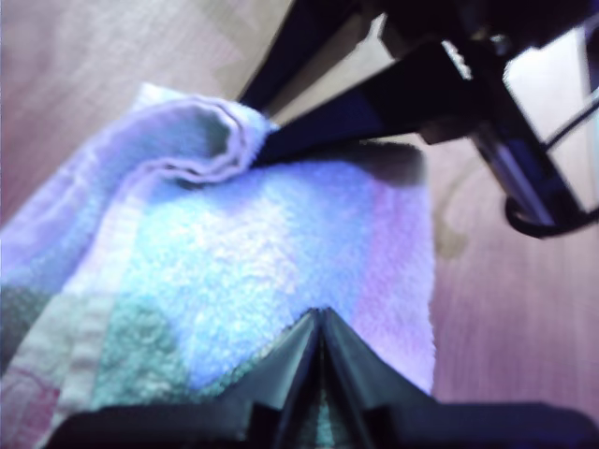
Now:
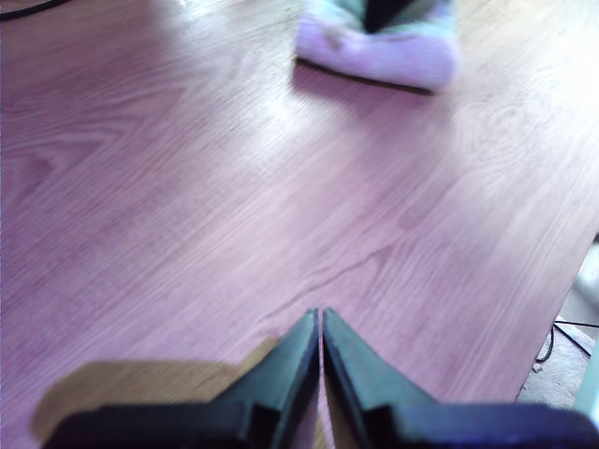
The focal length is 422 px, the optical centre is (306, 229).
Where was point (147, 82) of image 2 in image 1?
out of view
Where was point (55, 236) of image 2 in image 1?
out of view
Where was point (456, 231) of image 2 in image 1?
[490, 292]
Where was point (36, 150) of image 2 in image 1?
out of view
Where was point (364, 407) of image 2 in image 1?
on the gripper
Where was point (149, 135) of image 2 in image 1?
out of view
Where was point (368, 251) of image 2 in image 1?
hidden
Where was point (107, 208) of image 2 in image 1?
out of view
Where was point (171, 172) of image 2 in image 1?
out of view
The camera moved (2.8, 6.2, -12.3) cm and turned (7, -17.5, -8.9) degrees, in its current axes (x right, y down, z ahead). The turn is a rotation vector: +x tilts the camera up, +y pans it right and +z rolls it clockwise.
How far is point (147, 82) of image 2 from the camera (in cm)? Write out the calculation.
Match in image 1: out of view, so can't triangulate
Estimated depth ≈ 30.0 cm
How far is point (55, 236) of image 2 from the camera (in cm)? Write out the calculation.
Match in image 1: out of view, so can't triangulate
Estimated depth ≈ 22.1 cm
